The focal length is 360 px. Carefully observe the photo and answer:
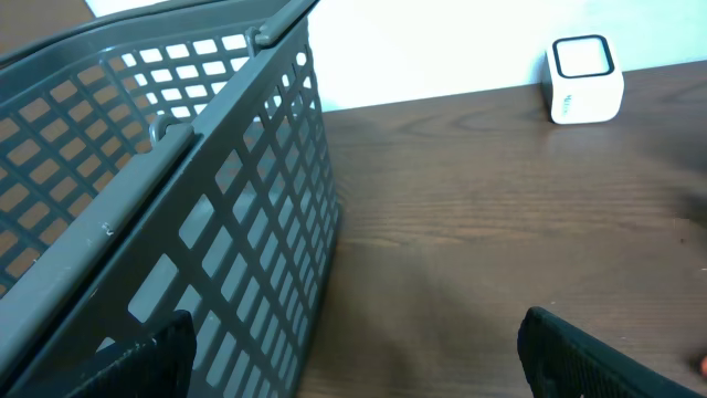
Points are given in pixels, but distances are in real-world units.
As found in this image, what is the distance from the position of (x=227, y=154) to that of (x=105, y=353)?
121 mm

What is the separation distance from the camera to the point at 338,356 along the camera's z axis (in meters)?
0.345

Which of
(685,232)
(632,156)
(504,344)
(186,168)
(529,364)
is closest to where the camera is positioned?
(529,364)

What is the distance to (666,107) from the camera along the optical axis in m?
0.514

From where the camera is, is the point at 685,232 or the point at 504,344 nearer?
the point at 504,344

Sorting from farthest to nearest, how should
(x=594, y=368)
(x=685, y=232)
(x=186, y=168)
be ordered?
(x=685, y=232) → (x=186, y=168) → (x=594, y=368)

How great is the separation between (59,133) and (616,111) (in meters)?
0.682

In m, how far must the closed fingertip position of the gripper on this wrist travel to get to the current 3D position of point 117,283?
0.080

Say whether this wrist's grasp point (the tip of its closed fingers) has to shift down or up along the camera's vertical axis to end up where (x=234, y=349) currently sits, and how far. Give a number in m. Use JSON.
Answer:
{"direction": "down", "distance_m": 0.051}

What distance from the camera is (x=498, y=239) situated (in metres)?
0.408

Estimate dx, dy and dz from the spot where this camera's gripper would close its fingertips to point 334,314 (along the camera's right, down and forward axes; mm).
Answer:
(-25, 88, 283)

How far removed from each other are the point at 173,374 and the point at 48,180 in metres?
0.362

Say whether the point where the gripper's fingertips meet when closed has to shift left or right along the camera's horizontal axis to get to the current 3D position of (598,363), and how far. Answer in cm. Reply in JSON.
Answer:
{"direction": "right", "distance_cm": 5.0}

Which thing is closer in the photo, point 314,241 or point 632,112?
point 314,241

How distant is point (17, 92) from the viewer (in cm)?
32.6

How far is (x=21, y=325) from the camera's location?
0.087 meters

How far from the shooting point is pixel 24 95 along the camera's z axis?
0.331 meters

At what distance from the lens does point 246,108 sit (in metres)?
0.183

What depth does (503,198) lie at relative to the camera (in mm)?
451

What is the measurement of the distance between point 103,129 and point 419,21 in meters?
0.472

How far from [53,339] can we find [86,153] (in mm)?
358

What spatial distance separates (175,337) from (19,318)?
0.041m

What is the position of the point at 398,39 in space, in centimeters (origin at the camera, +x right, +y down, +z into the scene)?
(6.7, -26.8, 60.1)

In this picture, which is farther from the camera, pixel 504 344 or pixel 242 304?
pixel 504 344

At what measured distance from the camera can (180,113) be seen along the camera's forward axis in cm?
44.2

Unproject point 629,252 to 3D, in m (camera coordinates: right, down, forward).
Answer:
(0.278, 0.055, 0.366)

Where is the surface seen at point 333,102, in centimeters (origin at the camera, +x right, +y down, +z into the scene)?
(-4.9, -18.6, 69.1)
